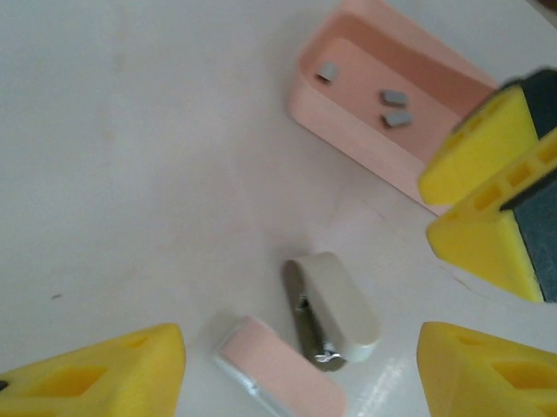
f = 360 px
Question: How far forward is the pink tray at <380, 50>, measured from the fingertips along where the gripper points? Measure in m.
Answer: About 0.283m.

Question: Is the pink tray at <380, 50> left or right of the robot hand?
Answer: It's right for the pink tray at <380, 50>.

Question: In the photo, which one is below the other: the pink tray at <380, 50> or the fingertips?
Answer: In the photo, the fingertips are below the pink tray at <380, 50>.

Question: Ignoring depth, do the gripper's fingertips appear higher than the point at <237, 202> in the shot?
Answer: No.

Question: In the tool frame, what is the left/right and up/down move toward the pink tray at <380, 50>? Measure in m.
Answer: Go 0.072m to the right and 0.058m up.

